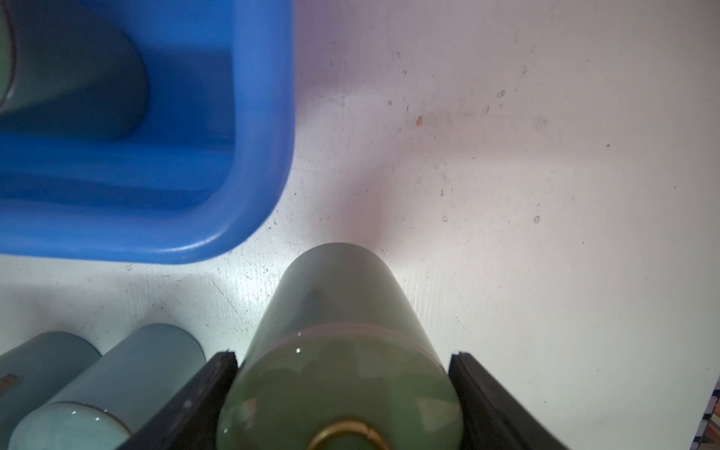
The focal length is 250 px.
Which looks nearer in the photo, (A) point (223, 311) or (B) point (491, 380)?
(B) point (491, 380)

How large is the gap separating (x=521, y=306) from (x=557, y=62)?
7.46 inches

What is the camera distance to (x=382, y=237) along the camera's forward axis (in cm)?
21.8

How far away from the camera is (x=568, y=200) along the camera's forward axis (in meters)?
0.212

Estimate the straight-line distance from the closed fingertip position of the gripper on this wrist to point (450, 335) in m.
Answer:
0.180

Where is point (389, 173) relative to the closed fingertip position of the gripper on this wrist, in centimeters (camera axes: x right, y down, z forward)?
(3.3, -9.0, 11.1)

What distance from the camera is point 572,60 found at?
0.189 meters

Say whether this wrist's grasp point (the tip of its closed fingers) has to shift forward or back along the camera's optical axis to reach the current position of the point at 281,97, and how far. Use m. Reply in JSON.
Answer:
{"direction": "back", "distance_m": 0.017}

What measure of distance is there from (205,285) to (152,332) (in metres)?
0.058

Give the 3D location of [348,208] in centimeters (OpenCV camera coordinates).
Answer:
(0.0, -1.2, 21.2)

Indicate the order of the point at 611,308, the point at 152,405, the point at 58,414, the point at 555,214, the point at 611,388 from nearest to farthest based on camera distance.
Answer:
the point at 58,414
the point at 152,405
the point at 555,214
the point at 611,308
the point at 611,388

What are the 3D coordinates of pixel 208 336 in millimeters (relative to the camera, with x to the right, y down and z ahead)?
(-131, 98, 236)

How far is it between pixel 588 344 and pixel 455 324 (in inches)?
5.27

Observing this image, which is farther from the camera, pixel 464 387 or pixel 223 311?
pixel 223 311

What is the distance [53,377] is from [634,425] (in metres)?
0.551

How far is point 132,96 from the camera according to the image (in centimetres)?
17.6

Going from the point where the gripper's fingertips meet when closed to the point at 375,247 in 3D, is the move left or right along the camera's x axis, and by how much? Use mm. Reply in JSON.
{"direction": "right", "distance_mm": 22}

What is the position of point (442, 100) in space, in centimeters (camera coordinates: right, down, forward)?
(7.2, -8.9, 19.4)

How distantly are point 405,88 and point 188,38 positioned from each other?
0.536 feet

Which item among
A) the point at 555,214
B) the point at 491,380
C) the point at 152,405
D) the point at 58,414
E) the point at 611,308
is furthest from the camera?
the point at 611,308

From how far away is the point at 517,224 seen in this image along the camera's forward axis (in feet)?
0.710

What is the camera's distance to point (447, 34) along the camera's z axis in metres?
0.185

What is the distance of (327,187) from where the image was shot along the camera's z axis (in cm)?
20.8

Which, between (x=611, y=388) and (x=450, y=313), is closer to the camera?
(x=450, y=313)

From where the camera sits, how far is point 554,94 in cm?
19.4

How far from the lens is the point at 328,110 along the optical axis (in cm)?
19.6

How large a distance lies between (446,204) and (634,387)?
0.273 m
